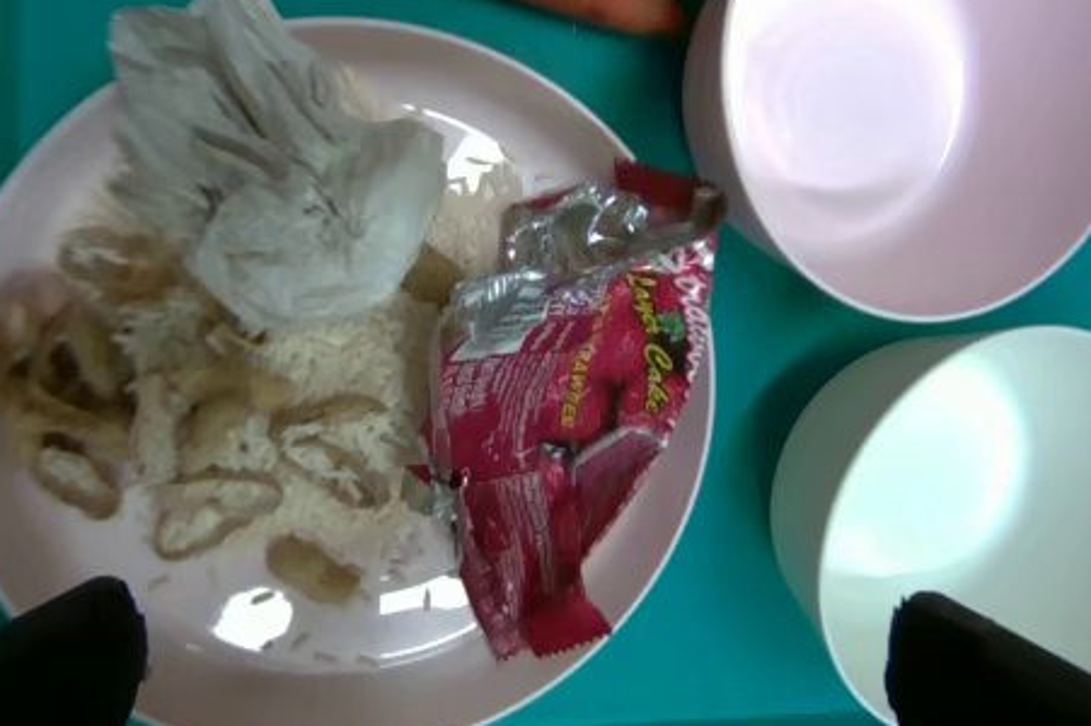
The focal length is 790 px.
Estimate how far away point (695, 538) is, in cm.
24.5
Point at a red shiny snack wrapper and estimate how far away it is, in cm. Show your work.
Pixel: (572, 342)
Edge pixels: (476, 617), (632, 166)
Span in pixels = sqrt((632 - 476)**2 + (617 - 166)**2) = 477 px
True span ~ 12.0 cm
Depth = focal length * true span / span in pixels = 790 * 12.0 / 477 = 19.9 cm
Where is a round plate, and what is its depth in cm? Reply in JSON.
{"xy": [405, 683], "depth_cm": 22.1}
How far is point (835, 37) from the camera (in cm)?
22.1
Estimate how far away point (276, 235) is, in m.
0.161
